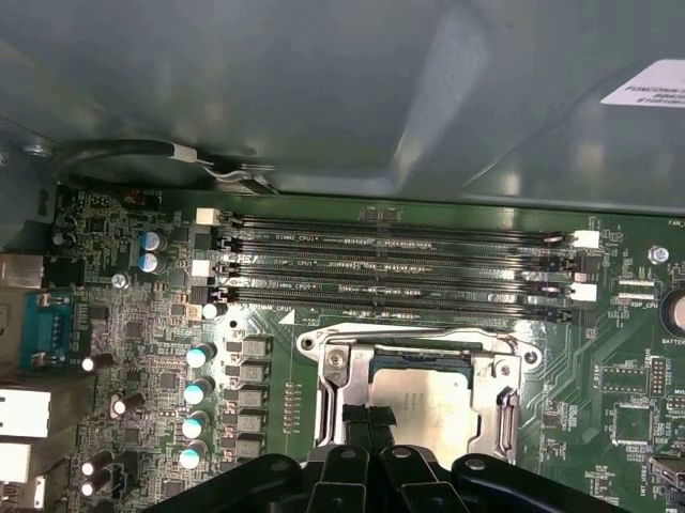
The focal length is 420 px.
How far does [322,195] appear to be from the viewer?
0.185m

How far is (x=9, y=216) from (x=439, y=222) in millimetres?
154

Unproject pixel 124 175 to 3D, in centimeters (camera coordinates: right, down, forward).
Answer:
(-8.4, -3.3, 16.3)

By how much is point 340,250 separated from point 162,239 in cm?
7.6

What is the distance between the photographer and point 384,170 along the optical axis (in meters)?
0.146

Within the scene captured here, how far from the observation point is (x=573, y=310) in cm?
16.7

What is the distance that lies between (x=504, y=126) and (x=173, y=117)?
8.3 cm

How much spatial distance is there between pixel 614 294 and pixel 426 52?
159 mm

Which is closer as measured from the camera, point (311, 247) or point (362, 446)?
point (362, 446)

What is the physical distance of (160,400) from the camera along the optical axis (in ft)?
0.598

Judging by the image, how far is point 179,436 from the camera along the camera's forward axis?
181 mm

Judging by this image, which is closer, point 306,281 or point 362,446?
point 362,446

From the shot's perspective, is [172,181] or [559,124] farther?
[172,181]

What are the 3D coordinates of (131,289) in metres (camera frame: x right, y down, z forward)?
(-0.092, 0.012, 0.184)

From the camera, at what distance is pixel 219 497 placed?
0.094m

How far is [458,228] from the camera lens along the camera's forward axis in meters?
0.181

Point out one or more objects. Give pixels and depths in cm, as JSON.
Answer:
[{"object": "cpu", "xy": [428, 406], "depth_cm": 17.3}]

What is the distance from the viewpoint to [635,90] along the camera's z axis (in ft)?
0.241
